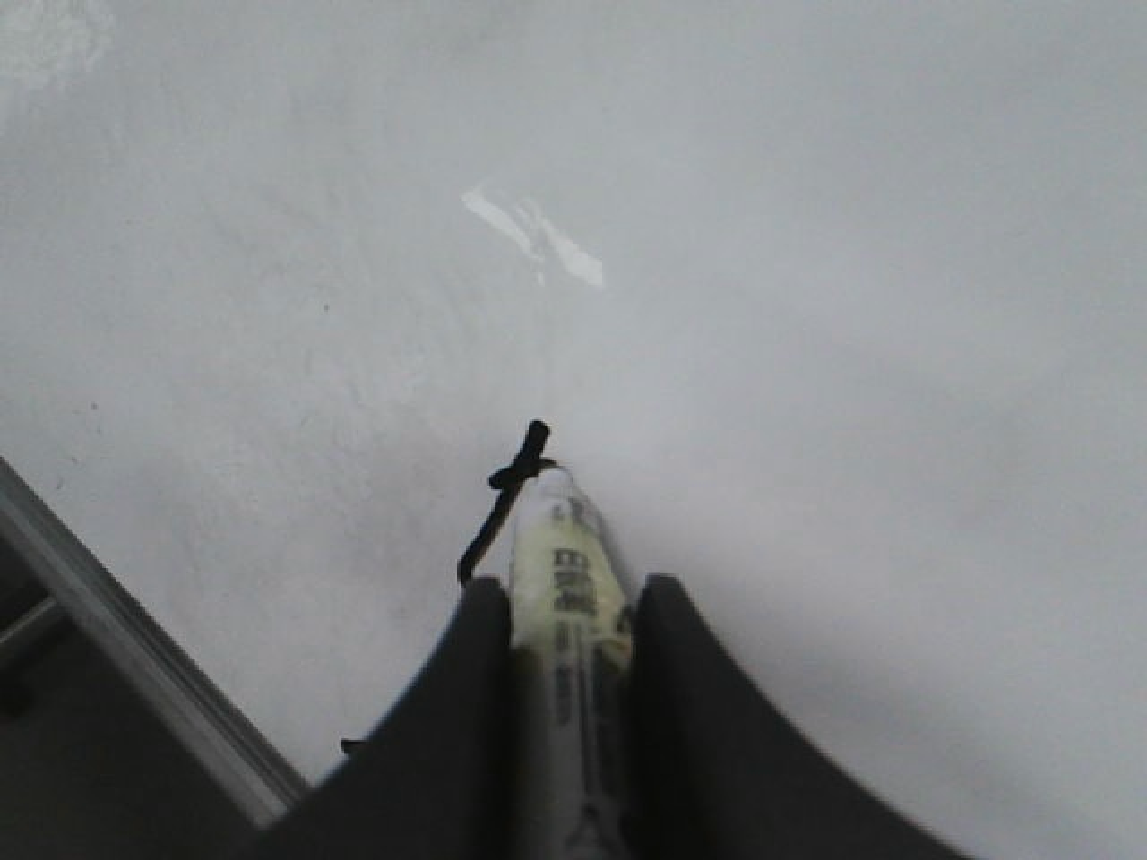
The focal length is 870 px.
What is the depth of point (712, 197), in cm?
16.9
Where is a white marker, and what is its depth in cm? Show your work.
Position in the image: (570, 613)
Opposite edges: (515, 664), (628, 663)
Apparent span = sqrt((628 - 515)**2 + (664 - 663)**2) = 113 px
True span ~ 1.2 cm
Depth = focal length * true span / apparent span = 870 * 1.2 / 113 = 9.2 cm
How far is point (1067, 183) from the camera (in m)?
0.141
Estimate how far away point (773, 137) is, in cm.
16.3
